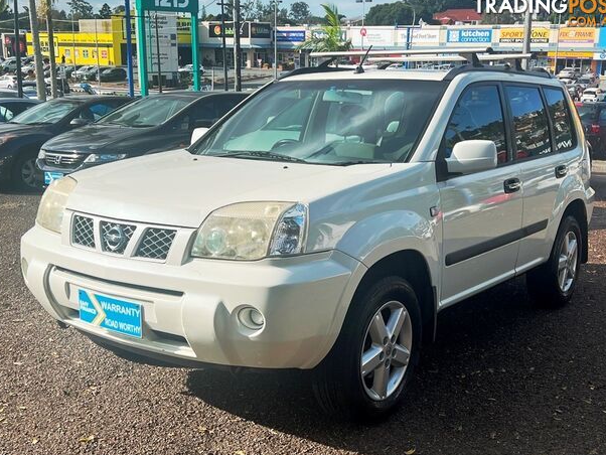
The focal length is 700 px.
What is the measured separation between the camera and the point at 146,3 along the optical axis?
22.2 meters

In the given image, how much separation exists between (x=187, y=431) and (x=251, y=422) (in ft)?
1.07

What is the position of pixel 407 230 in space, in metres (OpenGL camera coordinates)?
(0.52, -0.01, -3.53)

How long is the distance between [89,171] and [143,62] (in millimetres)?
19591

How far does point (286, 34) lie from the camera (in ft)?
261

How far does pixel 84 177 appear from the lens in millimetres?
3751

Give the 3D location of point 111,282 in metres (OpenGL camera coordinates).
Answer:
(-0.88, -0.25, -3.24)

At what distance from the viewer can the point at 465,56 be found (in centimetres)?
484

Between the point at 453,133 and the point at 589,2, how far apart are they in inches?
1575

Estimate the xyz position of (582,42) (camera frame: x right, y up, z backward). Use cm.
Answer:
(2507, 1658, -6277)

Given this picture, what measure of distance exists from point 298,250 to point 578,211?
353cm

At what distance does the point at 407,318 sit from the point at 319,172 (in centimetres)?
90

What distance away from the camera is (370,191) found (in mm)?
3411

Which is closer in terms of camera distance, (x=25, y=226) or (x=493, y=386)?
(x=493, y=386)

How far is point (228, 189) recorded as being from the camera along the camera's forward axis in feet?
11.0

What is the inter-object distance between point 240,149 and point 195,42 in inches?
822

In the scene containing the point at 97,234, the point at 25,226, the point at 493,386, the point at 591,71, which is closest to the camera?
the point at 97,234

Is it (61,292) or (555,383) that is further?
(555,383)

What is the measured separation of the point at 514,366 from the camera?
4376 mm

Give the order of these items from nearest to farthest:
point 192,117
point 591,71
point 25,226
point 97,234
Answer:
point 97,234
point 25,226
point 192,117
point 591,71

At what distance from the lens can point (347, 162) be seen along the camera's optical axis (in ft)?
12.6

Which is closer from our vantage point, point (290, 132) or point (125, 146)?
point (290, 132)

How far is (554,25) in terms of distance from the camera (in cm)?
6367
